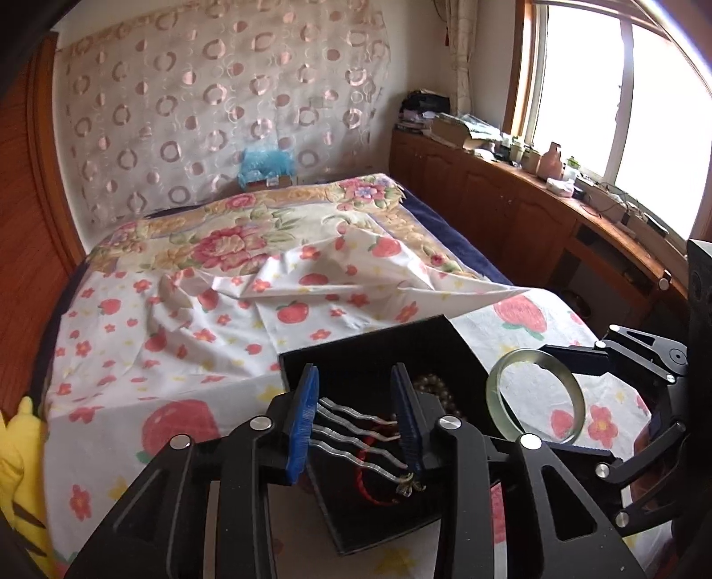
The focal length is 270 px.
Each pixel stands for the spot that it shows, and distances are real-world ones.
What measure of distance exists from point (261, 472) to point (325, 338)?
50.1cm

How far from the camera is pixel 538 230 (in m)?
1.069

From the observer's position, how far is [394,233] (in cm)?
97.3

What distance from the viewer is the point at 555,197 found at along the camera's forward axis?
0.929 metres

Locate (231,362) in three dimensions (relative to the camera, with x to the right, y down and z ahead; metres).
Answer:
(-0.235, 0.112, 0.471)

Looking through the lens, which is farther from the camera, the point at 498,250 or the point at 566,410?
the point at 498,250

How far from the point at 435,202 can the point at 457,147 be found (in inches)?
16.59

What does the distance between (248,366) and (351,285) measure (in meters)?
0.334

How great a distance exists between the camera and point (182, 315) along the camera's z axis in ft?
1.863

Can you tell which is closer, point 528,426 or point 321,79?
point 528,426

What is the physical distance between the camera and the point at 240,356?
0.501 metres

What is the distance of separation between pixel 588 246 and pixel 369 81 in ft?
5.582

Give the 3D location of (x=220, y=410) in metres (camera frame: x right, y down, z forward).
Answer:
(-0.109, 0.087, 0.189)

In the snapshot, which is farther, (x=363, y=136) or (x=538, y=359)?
(x=363, y=136)

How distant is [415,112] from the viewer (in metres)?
1.603

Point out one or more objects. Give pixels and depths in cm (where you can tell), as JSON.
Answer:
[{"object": "black jewelry box", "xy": [378, 356], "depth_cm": 19.8}, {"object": "red cord", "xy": [369, 472]}, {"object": "silver hair comb", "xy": [356, 430], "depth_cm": 18.5}, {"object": "wooden cabinet", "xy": [507, 212], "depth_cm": 120.8}, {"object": "yellow plush toy", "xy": [17, 480]}, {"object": "pale green jade bangle", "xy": [534, 396]}]

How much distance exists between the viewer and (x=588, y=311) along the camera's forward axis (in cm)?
114.7

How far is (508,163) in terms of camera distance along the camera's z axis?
128.9 cm
